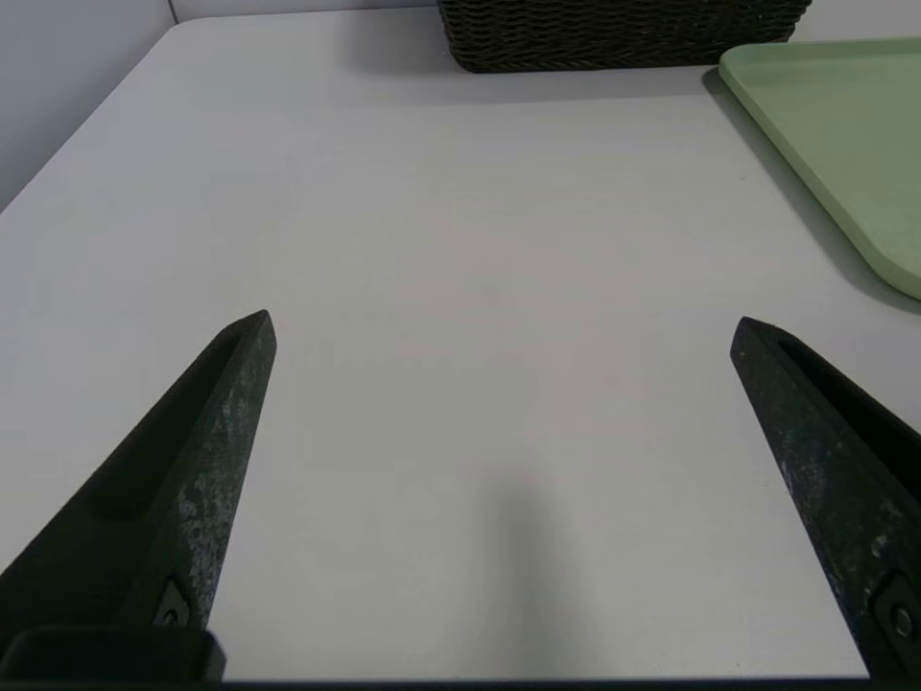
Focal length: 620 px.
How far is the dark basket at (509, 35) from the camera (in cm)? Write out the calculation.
Physical size ~ 23.3 cm
Edges: (447, 35), (789, 35)
Size in pixels = 789 - 447 = 342 px
Distance = focal length * physical size / size in pixels = 620 * 23.3 / 342 = 42.2 cm
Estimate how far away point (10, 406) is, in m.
0.232
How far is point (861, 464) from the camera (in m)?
0.084
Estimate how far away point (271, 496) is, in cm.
20.0
